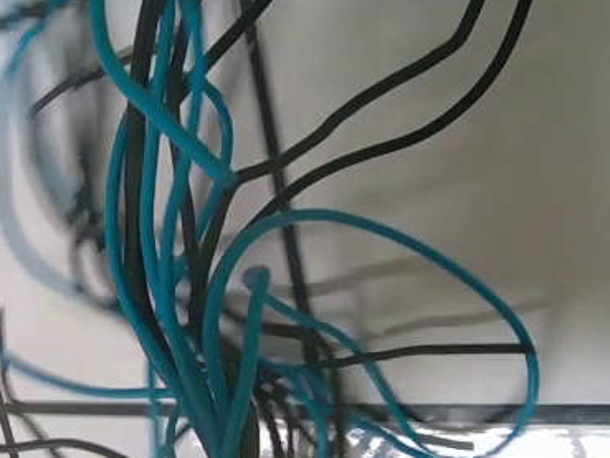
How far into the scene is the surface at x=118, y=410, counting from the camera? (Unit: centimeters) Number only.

16.1

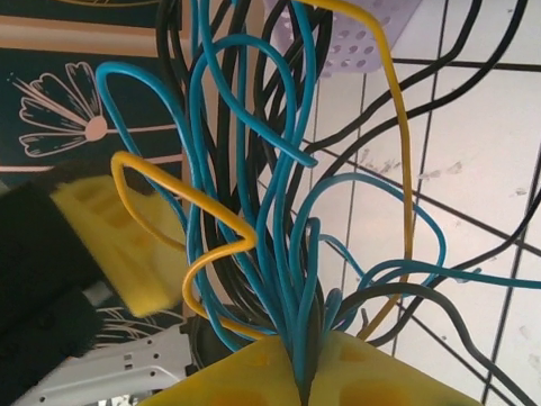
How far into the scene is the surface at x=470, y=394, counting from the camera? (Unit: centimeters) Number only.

30.2

